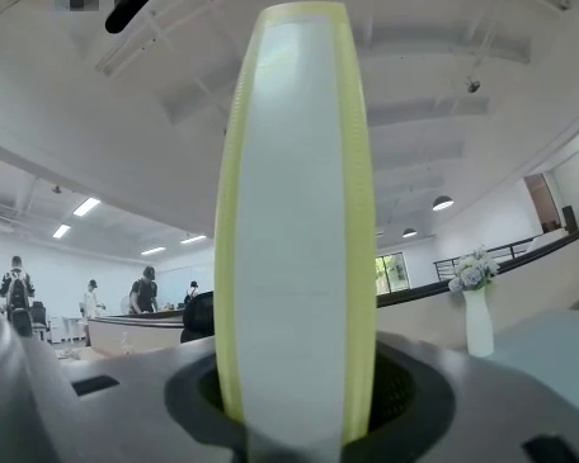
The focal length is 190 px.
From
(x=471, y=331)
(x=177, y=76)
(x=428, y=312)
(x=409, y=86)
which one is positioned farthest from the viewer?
(x=409, y=86)

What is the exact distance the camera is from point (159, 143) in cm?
222.7

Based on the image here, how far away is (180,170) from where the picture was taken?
2.64m

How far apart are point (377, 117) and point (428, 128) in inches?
45.21

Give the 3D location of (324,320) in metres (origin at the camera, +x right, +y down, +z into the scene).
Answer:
(0.009, 0.024, 0.049)

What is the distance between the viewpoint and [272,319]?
50 millimetres

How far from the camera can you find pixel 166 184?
2408 mm

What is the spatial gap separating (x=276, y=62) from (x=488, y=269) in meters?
0.71

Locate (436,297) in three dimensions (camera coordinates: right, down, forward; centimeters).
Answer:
(53.5, 24.7, 56.4)

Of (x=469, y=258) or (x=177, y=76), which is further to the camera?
(x=177, y=76)

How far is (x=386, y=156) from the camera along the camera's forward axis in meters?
3.65

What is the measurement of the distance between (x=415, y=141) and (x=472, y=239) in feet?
9.08

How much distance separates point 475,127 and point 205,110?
4.87 m

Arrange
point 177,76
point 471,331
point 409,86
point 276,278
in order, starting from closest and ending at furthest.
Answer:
point 276,278 < point 471,331 < point 177,76 < point 409,86

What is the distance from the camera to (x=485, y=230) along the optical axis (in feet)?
9.88

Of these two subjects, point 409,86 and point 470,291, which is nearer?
point 470,291

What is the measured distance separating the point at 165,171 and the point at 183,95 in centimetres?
102.3

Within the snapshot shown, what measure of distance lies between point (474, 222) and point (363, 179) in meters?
5.48

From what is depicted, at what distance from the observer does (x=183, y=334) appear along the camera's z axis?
761 mm

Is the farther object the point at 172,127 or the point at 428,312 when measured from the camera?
the point at 172,127

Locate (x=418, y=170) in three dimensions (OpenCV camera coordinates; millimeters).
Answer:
(3082, -1505, 3909)

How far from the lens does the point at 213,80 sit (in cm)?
193.3

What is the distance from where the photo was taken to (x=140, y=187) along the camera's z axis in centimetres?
201.0
